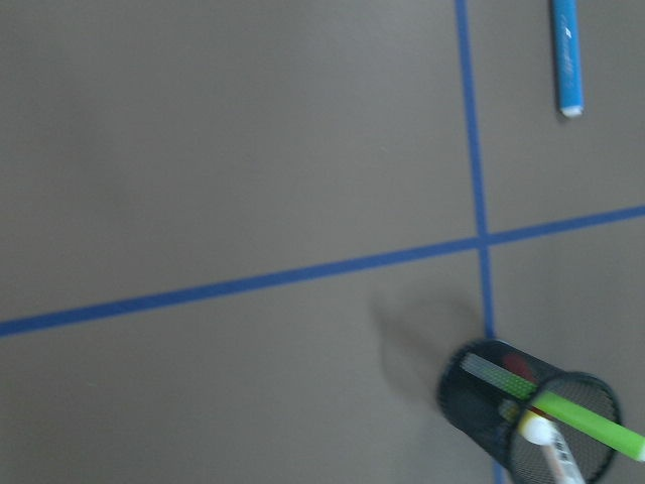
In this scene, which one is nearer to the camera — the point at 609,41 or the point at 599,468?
the point at 599,468

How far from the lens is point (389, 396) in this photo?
0.381m

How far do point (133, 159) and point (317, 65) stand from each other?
142 millimetres

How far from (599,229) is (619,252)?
0.033m

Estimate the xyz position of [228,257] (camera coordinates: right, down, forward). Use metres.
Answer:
(-0.067, 0.010, 0.332)

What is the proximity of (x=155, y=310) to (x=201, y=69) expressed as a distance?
16.6 centimetres

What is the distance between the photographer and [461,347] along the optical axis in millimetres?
391

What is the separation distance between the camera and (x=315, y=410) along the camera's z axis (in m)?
0.366

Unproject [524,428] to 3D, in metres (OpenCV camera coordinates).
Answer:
(0.131, 0.119, 0.303)

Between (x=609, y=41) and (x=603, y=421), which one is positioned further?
(x=609, y=41)

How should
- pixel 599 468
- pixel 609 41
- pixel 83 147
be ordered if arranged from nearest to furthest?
pixel 83 147 → pixel 599 468 → pixel 609 41

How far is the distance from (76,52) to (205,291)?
0.569 feet

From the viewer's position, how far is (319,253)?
34.9cm

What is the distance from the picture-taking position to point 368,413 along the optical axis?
37.8 cm

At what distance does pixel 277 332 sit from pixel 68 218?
162mm

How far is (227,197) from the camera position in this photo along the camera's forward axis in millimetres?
326

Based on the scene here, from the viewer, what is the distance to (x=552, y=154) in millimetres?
388

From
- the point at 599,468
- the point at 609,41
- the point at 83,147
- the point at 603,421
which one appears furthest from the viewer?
the point at 609,41

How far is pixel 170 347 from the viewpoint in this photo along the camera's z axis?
33.1cm

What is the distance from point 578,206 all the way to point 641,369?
181 mm

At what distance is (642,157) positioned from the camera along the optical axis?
41.2cm

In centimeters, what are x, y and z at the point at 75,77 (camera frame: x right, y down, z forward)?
(-15.5, -10.5, 29.3)

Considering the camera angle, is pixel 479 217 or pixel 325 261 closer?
pixel 325 261
